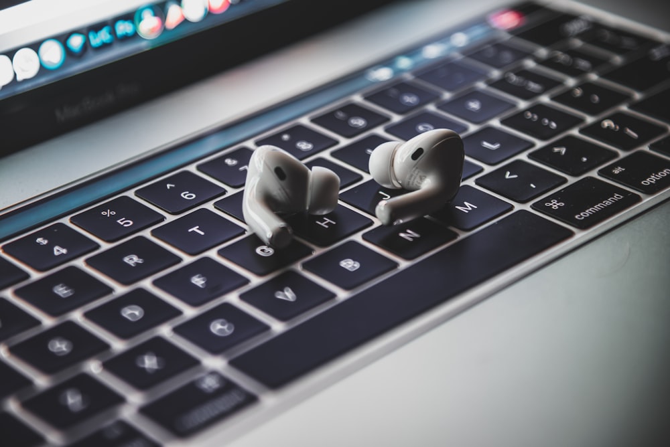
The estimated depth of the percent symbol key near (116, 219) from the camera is 0.335 m.
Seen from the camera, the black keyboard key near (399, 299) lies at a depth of 0.309 m.
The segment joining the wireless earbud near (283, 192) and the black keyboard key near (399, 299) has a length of 0.039 m.
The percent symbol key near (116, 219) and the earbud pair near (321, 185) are 0.053 m apart.
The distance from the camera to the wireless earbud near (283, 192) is 0.322 m.
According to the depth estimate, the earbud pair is 0.326 m from the camera.
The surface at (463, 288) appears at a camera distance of 0.313 m.
